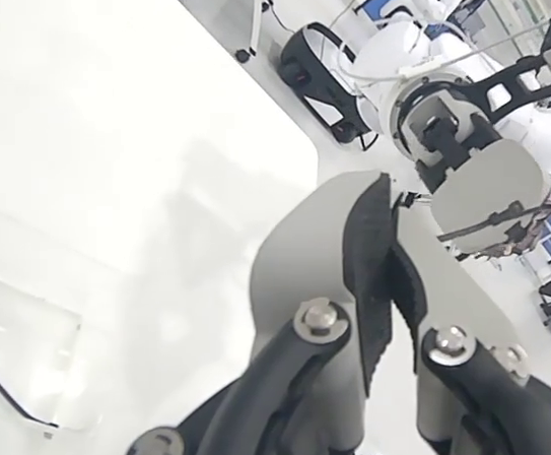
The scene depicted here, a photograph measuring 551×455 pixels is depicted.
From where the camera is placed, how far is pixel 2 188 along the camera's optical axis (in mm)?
315

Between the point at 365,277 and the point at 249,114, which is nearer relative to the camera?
the point at 365,277

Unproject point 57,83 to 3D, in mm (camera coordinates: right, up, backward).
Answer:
(-164, 109, -401)

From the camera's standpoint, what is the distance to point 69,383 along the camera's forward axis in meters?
0.28

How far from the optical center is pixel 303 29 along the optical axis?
101.34 inches

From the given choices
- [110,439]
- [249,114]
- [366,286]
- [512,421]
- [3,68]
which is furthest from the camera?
[249,114]

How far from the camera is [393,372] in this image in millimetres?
1986

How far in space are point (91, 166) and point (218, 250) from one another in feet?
0.39

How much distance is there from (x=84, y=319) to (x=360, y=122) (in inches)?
98.93

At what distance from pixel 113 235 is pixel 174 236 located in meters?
0.06

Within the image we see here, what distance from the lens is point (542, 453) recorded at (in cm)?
6.4

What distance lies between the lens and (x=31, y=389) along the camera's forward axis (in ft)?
0.86

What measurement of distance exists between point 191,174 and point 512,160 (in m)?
0.31

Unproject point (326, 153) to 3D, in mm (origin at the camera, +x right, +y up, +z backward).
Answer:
(278, 404, -2664)

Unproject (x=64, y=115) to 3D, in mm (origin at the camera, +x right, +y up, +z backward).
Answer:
(-154, 83, -389)

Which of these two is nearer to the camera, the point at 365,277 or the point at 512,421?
the point at 512,421

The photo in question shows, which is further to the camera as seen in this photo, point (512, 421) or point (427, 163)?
point (427, 163)

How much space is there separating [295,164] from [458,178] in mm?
436

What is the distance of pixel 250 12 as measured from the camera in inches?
115.43

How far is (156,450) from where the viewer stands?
3.14 inches

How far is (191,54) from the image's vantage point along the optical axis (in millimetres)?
604

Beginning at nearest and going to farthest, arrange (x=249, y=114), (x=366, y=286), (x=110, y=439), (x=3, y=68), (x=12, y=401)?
(x=366, y=286)
(x=12, y=401)
(x=110, y=439)
(x=3, y=68)
(x=249, y=114)

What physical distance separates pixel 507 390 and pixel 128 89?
0.45 m
